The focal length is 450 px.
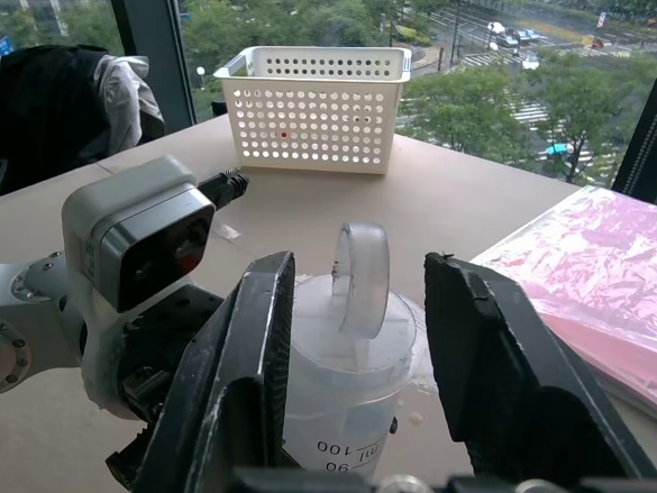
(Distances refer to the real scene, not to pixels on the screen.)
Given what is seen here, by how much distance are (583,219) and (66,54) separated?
4.137 feet

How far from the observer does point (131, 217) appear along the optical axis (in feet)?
0.484

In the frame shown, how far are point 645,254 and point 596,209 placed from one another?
0.258 ft

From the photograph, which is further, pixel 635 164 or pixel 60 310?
pixel 635 164

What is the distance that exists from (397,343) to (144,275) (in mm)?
95

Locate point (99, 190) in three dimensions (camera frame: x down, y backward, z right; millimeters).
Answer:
(-19, -149, -78)

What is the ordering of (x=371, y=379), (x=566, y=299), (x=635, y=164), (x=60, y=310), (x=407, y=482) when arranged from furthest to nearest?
(x=635, y=164) > (x=566, y=299) > (x=60, y=310) > (x=371, y=379) > (x=407, y=482)

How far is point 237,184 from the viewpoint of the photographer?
206mm

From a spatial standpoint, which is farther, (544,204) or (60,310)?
(544,204)

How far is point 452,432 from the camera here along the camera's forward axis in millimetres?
80

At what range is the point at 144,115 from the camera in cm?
118.3

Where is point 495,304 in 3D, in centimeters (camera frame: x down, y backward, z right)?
(1.0, -7.4, 2.7)

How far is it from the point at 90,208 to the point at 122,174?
1.9 cm

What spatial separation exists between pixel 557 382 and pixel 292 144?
58.9cm

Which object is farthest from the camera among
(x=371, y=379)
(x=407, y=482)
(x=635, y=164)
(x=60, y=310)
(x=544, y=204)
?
(x=635, y=164)

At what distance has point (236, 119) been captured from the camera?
0.617 m

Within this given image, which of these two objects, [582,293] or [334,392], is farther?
[582,293]

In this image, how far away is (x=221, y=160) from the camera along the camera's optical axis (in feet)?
2.183

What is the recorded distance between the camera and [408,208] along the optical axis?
1.760 feet

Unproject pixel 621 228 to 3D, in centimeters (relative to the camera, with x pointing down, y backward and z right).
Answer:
(-1.7, -43.8, 28.3)

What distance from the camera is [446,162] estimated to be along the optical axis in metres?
0.625

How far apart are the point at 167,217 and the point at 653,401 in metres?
0.335

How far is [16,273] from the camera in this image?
220mm
